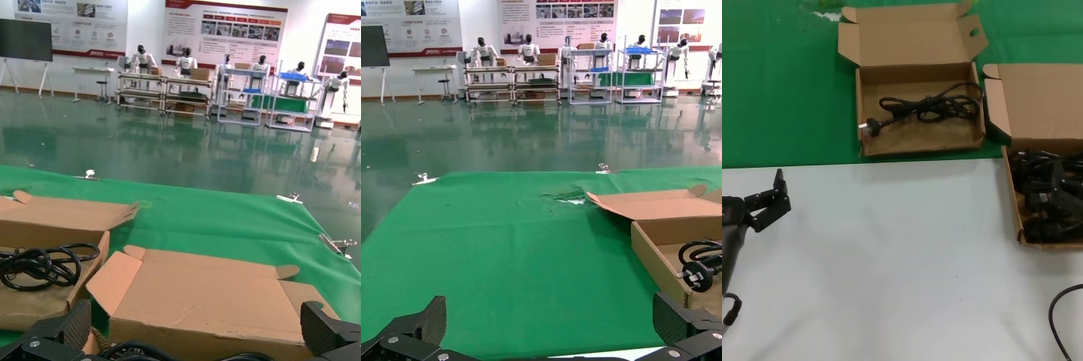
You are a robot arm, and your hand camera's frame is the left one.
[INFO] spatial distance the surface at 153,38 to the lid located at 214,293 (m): 6.58
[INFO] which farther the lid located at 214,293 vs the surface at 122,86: surface at 122,86
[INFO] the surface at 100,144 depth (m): 4.13
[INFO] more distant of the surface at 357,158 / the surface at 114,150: surface at 357,158
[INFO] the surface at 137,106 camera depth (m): 6.50
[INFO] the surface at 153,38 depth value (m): 6.17
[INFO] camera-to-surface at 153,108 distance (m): 6.56
